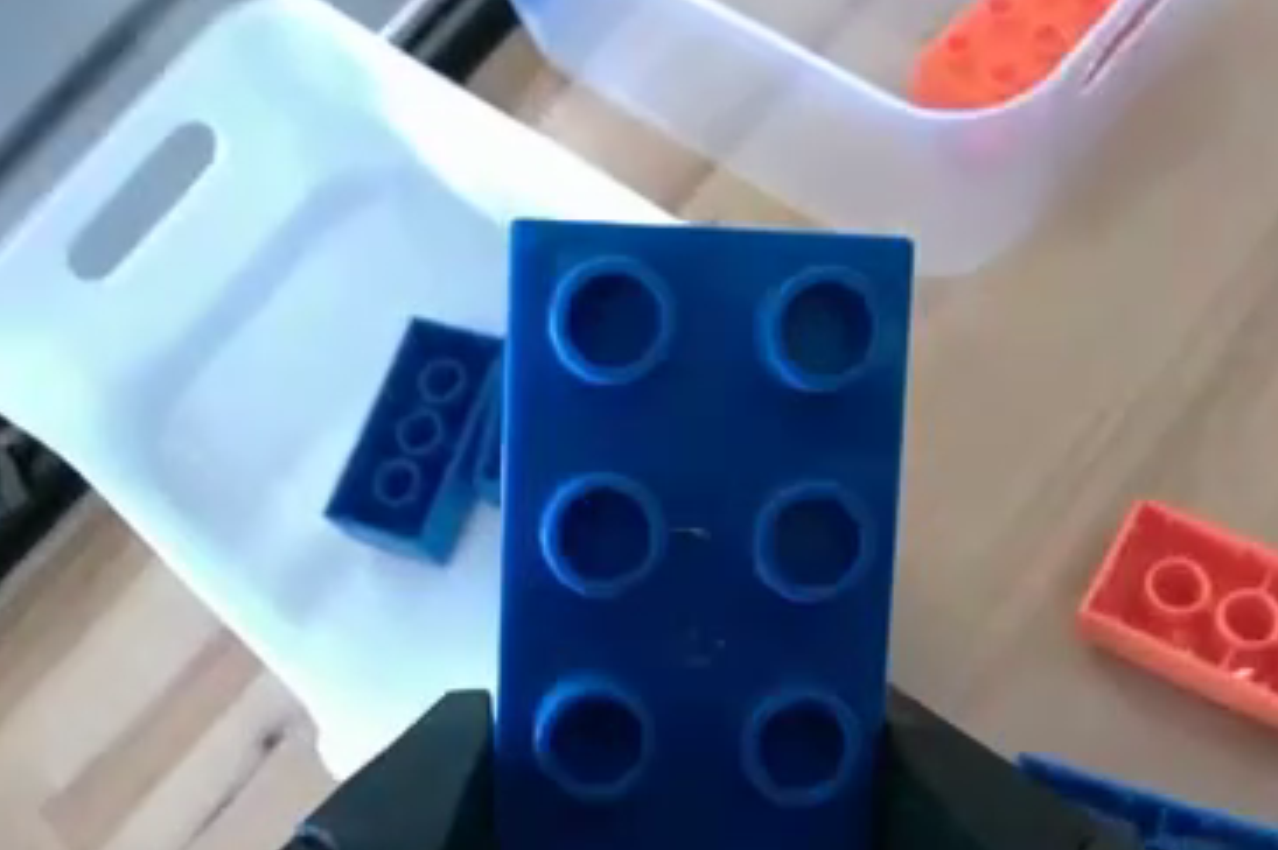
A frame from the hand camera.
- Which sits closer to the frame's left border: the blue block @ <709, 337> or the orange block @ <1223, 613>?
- The blue block
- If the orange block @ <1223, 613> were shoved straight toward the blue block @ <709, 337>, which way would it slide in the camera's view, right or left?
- Left
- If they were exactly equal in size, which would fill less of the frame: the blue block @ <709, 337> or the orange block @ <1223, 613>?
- The orange block
